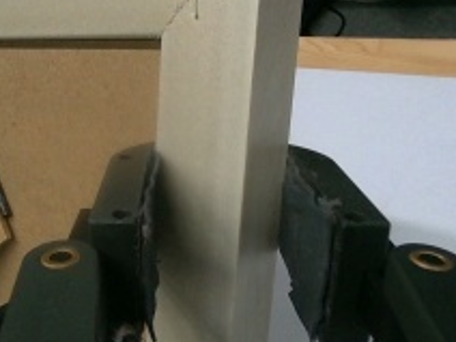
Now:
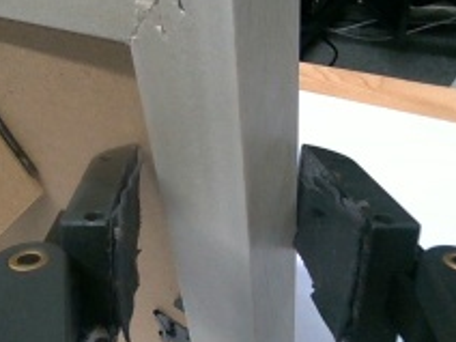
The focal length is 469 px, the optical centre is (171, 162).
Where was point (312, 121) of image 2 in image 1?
[305, 102]
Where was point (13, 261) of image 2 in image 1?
on the gripper
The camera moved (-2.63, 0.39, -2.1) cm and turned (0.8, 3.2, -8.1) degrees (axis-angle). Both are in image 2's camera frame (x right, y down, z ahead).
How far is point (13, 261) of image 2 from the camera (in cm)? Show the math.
Same point in image 1: it moves with the camera, so can't triangulate
Depth ~ 6.8 cm
